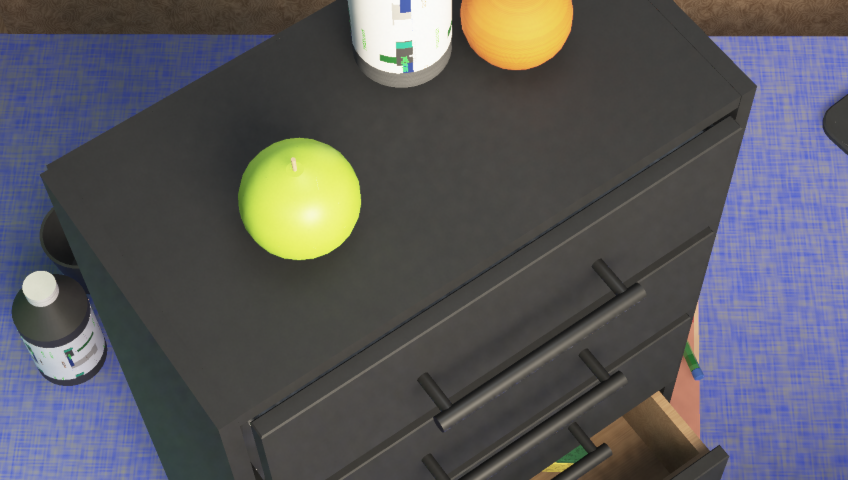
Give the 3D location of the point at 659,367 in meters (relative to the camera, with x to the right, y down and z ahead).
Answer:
(0.177, 0.096, 1.255)

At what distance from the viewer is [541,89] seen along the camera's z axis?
38.88 inches

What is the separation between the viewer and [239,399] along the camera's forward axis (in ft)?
2.932

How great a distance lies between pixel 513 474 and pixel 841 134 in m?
0.669

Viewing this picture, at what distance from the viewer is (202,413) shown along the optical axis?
2.976 feet

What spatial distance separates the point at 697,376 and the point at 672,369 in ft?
1.036

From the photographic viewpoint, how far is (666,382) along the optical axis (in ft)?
4.254

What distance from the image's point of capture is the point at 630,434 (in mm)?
1418

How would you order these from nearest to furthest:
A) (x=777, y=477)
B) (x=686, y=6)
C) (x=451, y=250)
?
(x=451, y=250), (x=777, y=477), (x=686, y=6)

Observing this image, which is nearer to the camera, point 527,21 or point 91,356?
point 527,21

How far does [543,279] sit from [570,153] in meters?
0.075

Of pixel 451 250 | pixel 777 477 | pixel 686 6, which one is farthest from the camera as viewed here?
pixel 686 6

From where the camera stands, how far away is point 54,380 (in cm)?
159.7

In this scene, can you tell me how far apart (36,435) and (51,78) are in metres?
0.412

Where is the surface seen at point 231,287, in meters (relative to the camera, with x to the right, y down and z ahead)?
(-0.107, 0.026, 0.927)

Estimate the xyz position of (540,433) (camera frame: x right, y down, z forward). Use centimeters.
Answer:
(7.6, 12.6, 108.5)

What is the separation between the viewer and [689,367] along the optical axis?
1595 millimetres

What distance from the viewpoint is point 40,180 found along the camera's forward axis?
5.638ft

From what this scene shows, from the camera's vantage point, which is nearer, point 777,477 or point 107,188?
point 107,188

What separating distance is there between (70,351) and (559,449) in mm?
522

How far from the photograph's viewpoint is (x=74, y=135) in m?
1.745

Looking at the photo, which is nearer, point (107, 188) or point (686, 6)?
point (107, 188)

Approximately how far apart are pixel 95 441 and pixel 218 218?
68.7 cm
